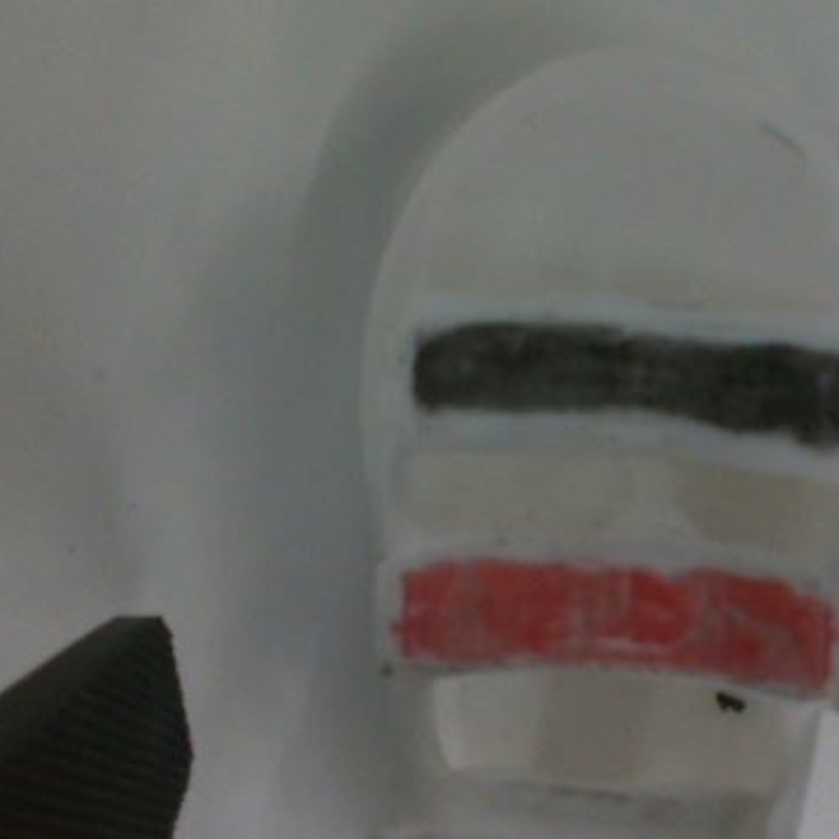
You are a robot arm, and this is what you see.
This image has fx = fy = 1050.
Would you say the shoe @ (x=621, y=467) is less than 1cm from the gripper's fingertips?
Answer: no
